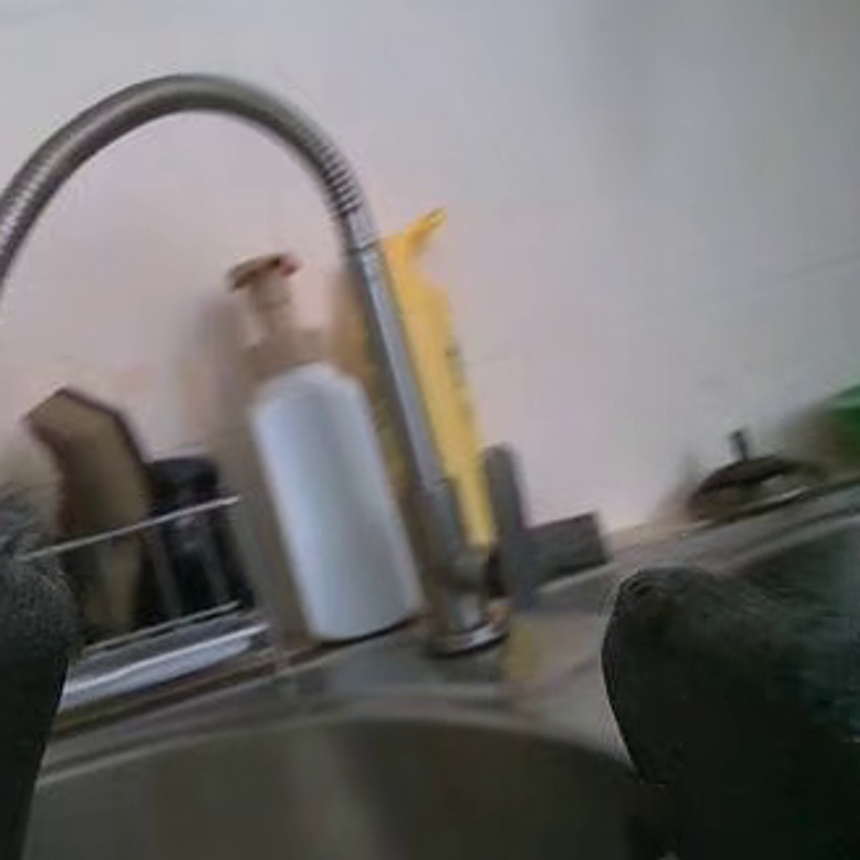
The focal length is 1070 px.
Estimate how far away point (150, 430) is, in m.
0.565
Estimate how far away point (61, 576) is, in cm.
49.7
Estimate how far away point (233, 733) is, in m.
0.457
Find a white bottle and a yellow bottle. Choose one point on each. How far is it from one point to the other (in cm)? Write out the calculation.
White bottle: at (307, 419), depth ≈ 51.8 cm
Yellow bottle: at (424, 301), depth ≈ 55.6 cm
Gap in the image plane ≈ 8.9 cm
Depth gap = 55.6 − 51.8 = 3.8 cm
Straight-line distance = √(gap in the image plane² + depth gap²) = √(8.9² + 3.8²) = 9.7 cm
